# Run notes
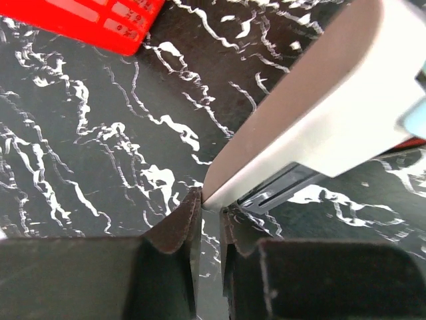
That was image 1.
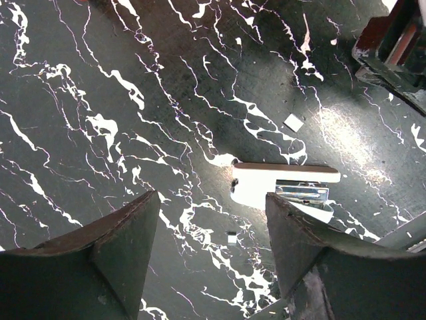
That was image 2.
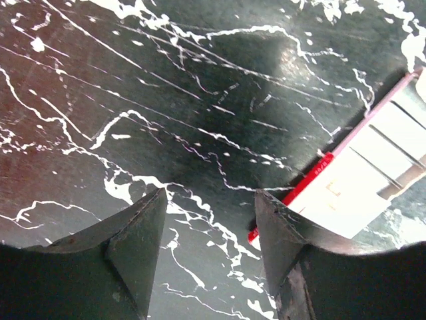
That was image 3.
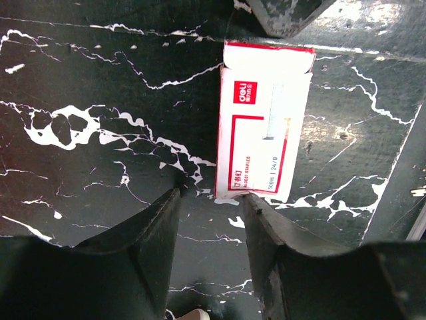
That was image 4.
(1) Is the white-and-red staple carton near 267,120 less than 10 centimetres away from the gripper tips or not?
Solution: yes
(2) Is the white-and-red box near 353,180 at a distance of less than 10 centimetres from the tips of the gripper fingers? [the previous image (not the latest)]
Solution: yes
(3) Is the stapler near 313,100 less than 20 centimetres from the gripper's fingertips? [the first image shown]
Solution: yes
